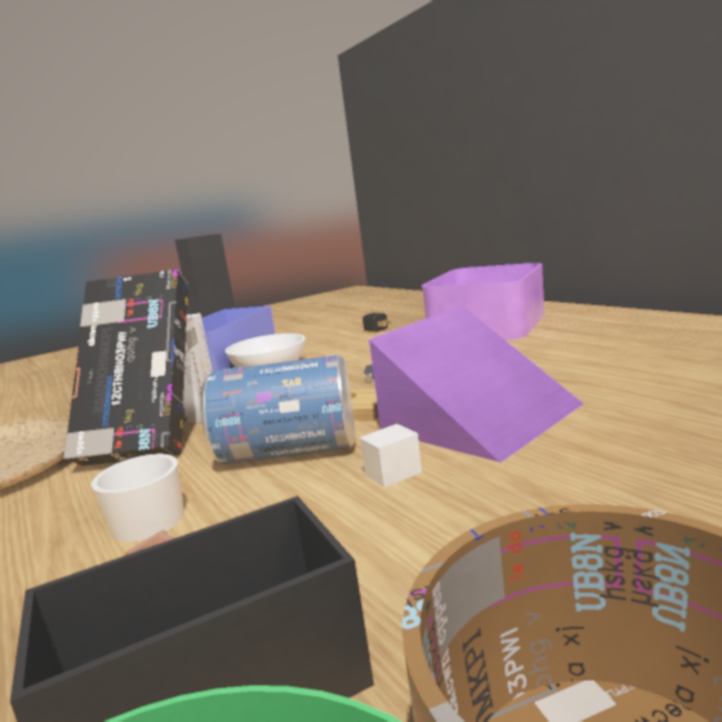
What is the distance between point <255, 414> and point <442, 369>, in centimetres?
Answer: 15
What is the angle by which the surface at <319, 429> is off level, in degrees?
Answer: 77
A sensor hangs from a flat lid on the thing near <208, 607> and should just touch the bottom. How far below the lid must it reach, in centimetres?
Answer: 5
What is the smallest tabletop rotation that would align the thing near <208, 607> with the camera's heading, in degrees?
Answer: 66
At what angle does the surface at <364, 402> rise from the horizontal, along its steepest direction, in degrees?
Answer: 2
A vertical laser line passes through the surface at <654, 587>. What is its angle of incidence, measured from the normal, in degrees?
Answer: 88
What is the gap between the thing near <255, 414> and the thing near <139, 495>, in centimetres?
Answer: 3
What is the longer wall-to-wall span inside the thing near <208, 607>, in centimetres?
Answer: 11
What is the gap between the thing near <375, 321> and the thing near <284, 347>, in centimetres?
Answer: 14
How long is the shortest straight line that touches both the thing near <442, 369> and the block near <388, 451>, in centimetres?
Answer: 3
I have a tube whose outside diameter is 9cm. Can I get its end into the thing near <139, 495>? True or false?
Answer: false
